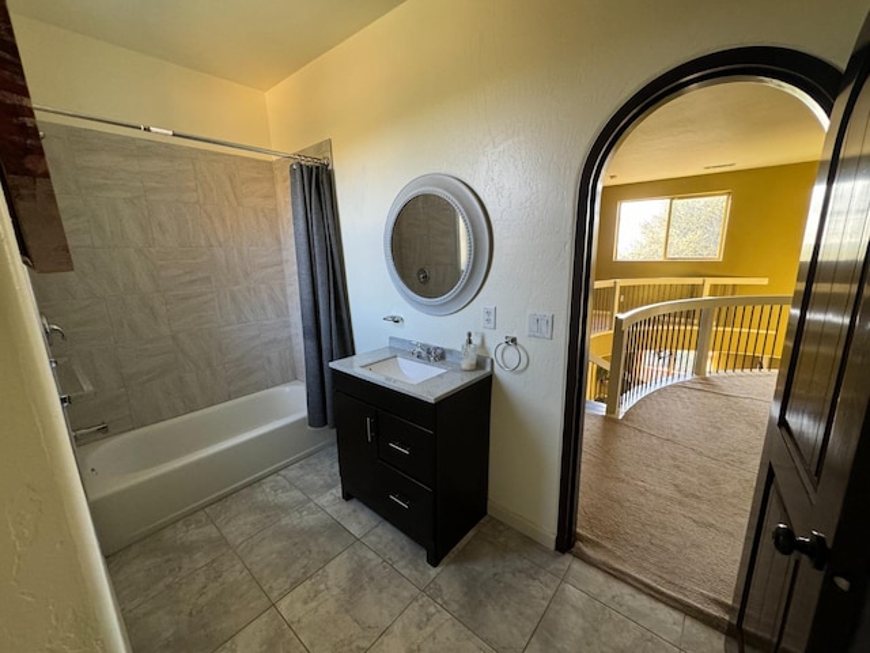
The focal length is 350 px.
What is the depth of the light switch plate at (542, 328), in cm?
160.7
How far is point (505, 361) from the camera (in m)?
1.75
